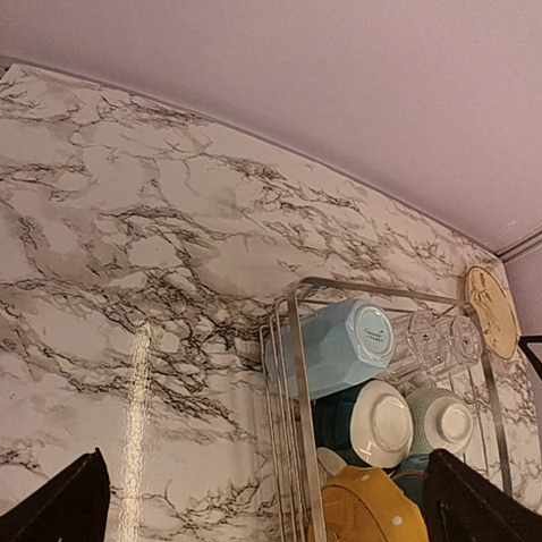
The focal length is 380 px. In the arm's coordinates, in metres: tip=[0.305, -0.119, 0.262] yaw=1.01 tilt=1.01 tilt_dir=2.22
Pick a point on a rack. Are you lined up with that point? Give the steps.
Rack: pixel (290, 475)
Going straight down, the gripper lands at: (122, 462)
Gap right in the picture ≈ 0.171 m
Gap up in the picture ≈ -0.009 m
Picture right, in the arm's axes = (cos(yaw), sin(yaw)) = (cos(1.01), sin(1.01)) = (0.532, 0.847)
Picture up, in the arm's axes = (-sin(yaw), cos(yaw)) = (-0.847, 0.532)
Move = gap right × picture right + gap up × picture up = 0.171 × (0.532, 0.847) + (-0.009) × (-0.847, 0.532) = (0.099, 0.140) m
Target = tip + move = (0.305, -0.119) + (0.099, 0.140) = (0.404, 0.021) m
Length of the move = √(0.099² + 0.140²) = 0.171 m
Lined up (within 0.02 m)? 0.171 ≥ 0.02, so no
